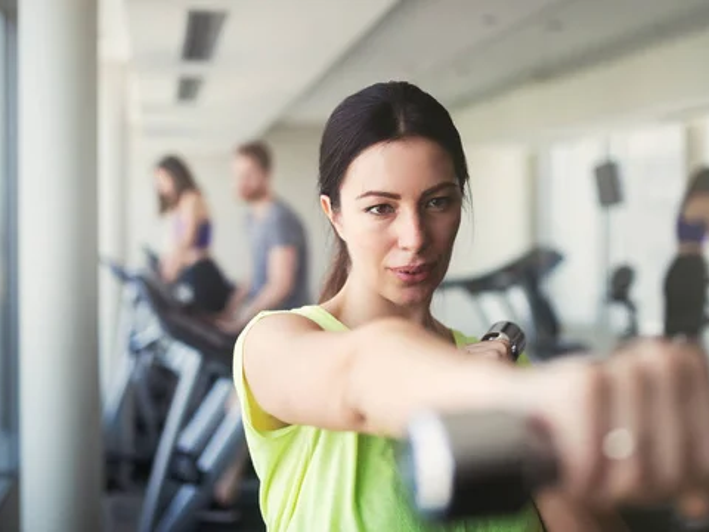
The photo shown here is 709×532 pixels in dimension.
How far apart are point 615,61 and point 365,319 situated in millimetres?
4614

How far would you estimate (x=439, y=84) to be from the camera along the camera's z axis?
15.6 feet

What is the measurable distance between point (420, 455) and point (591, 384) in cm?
5

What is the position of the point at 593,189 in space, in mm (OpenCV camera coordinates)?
(1110, -354, 5709)

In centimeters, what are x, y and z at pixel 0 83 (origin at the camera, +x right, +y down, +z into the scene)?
(-140, -72, 493)

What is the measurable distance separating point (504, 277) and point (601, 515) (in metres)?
5.35

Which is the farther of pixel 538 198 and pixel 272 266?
pixel 538 198

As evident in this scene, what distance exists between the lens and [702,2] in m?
4.43

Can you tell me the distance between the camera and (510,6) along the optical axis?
5415mm

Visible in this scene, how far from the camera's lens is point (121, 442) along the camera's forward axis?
626cm

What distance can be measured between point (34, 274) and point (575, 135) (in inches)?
128

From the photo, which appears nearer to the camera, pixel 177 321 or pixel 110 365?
pixel 177 321

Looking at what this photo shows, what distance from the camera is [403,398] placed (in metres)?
0.50

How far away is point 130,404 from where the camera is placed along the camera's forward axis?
631cm

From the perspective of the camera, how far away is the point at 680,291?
477cm

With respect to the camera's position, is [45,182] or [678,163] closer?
[45,182]

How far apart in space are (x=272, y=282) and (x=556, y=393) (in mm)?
3946

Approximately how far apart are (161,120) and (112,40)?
5.04 m

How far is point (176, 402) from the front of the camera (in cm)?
463

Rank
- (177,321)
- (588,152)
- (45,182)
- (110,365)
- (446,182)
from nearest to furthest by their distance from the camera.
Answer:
(446,182) < (45,182) < (177,321) < (588,152) < (110,365)

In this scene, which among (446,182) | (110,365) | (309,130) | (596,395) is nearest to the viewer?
(596,395)

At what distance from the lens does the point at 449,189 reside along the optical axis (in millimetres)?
896

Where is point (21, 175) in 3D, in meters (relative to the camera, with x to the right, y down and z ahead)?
(-0.85, -0.23, 3.19)
